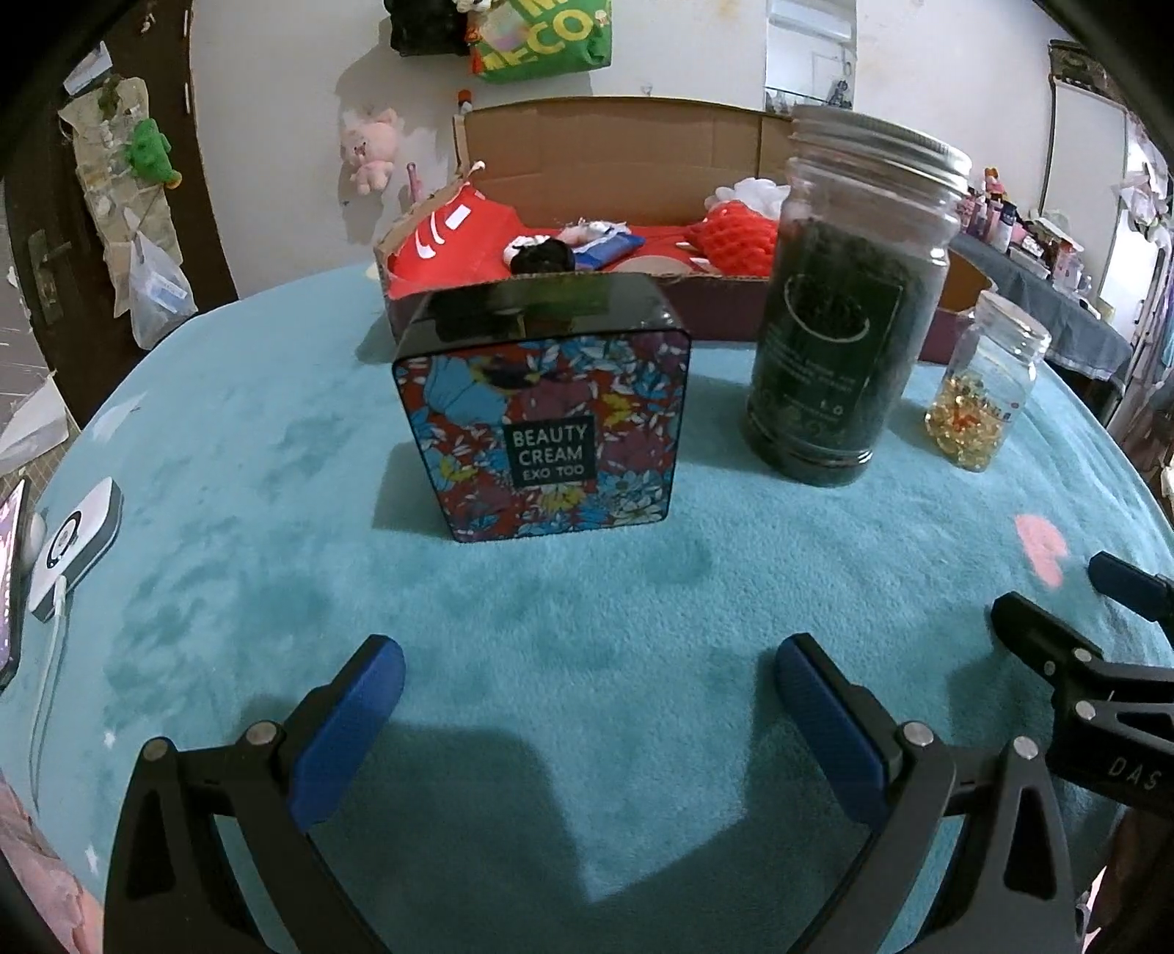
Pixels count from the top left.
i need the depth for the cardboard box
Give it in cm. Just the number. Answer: 32.0
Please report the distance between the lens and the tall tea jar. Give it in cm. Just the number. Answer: 10.5
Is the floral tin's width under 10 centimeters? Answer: Yes.
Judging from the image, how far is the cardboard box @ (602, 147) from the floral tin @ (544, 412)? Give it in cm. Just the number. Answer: 38.1
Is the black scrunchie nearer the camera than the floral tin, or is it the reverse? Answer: floral tin
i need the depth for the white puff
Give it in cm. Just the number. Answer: 30.3
